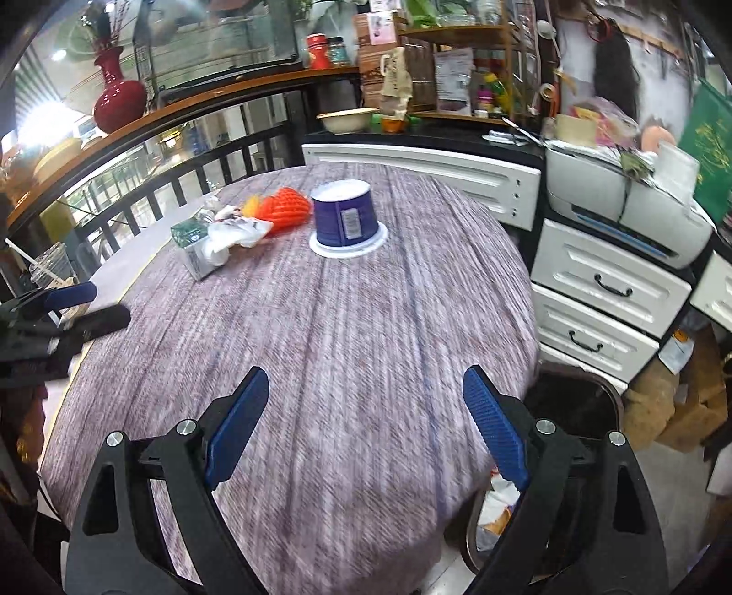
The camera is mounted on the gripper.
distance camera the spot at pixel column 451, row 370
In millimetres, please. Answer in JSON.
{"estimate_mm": 179}

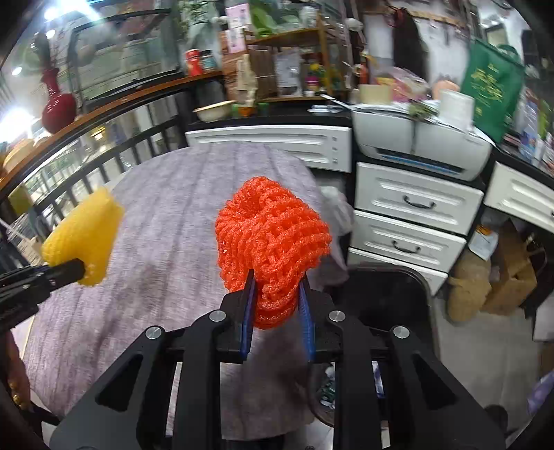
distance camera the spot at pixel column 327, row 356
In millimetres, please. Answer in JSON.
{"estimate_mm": 63}

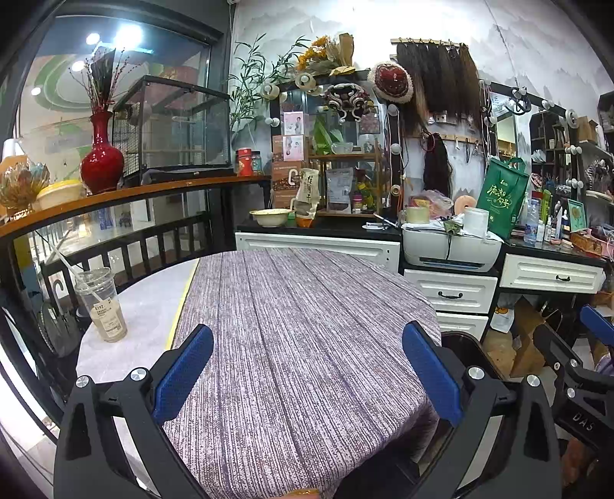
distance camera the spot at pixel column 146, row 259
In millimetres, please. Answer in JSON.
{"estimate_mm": 1237}

